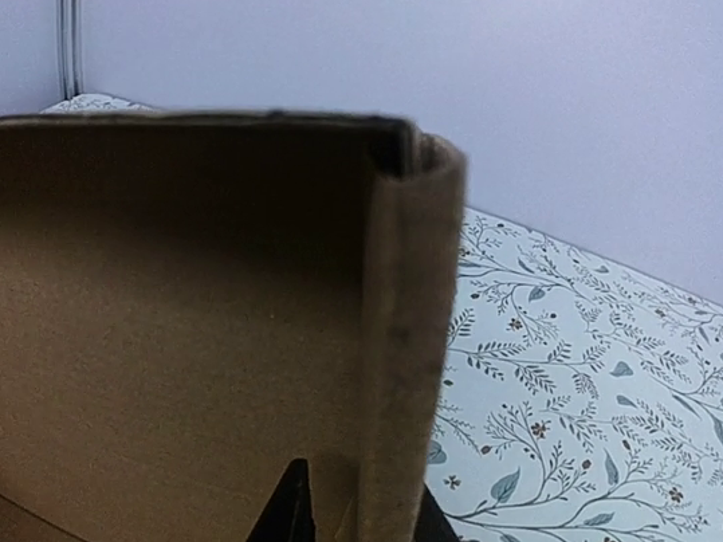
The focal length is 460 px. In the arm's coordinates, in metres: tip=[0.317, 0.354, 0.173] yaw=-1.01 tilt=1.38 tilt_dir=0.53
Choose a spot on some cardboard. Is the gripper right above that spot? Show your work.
Cardboard: pixel (169, 306)
Going straight down, the gripper lands: below the image
Gap right in the image ~ -0.051 m
Gap up in the image ~ 0.043 m
Image right, in the arm's axes = (cos(yaw), sin(yaw)) = (cos(-1.01), sin(-1.01)) = (0.532, -0.847)
Image up, in the arm's axes = (-sin(yaw), cos(yaw)) = (0.847, 0.532)
Move = gap right * image right + gap up * image up = -0.051 * (0.532, -0.847) + 0.043 * (0.847, 0.532) = (0.009, 0.066) m
Goal = tip + move = (0.317, 0.354) + (0.009, 0.066) = (0.326, 0.420) m
Length of the move = sqrt(0.009**2 + 0.066**2) = 0.067 m
Lined up (within 0.02 m)? 0.067 >= 0.02, so no
